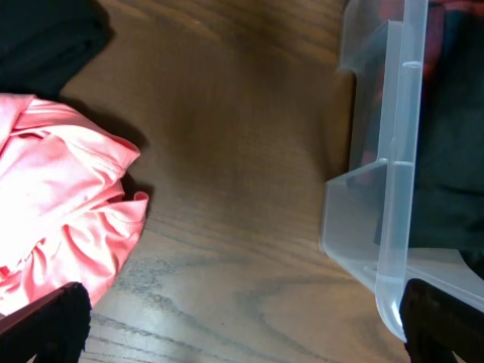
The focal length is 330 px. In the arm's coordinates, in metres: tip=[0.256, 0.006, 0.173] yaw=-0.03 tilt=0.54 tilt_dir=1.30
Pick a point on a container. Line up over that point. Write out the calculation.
Container: at (387, 174)
Where the gripper would land: (205, 236)
Error right in the picture: about 0.080 m
Error up in the picture: about 0.041 m
Picture right, in the arm's axes = (cos(yaw), sin(yaw)) = (cos(-0.03), sin(-0.03)) = (1.000, -0.030)
Picture up, in the arm's axes = (-sin(yaw), cos(yaw)) = (0.030, 1.000)
Move = error right * picture right + error up * picture up = 0.080 * (1.000, -0.030) + 0.041 * (0.030, 1.000) = (0.081, 0.039) m
Target = tip + move = (0.256, 0.006) + (0.081, 0.039) = (0.337, 0.045) m
Distance to move = sqrt(0.081^2 + 0.039^2) = 0.090 m
Lined up before the move (within 0.02 m)? 0.090 >= 0.02, so no
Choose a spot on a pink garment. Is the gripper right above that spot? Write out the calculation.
Pink garment: at (28, 227)
Where the gripper would land: (205, 236)
Error right in the picture: about -0.123 m
Error up in the picture: about 0.010 m
Picture right, in the arm's axes = (cos(yaw), sin(yaw)) = (cos(-0.03), sin(-0.03)) = (1.000, -0.030)
Picture up, in the arm's axes = (-sin(yaw), cos(yaw)) = (0.030, 1.000)
Move = error right * picture right + error up * picture up = -0.123 * (1.000, -0.030) + 0.010 * (0.030, 1.000) = (-0.123, 0.014) m
Target = tip + move = (0.256, 0.006) + (-0.123, 0.014) = (0.133, 0.020) m
Distance to move = sqrt((-0.123)^2 + 0.014^2) = 0.124 m
Lined up (within 0.02 m)? 0.124 >= 0.02, so no
